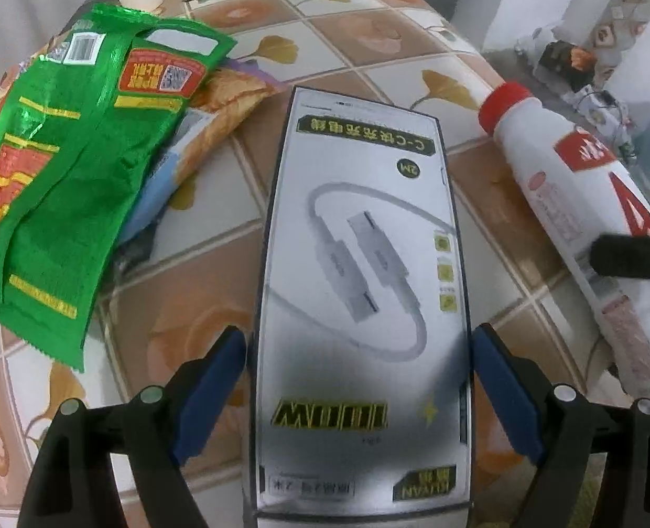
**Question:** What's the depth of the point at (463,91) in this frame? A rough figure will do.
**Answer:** 203 millimetres

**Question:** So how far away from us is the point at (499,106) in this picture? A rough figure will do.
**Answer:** 146 millimetres

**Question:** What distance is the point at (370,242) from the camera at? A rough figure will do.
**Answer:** 119 millimetres

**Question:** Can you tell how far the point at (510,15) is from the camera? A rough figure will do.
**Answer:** 866 millimetres

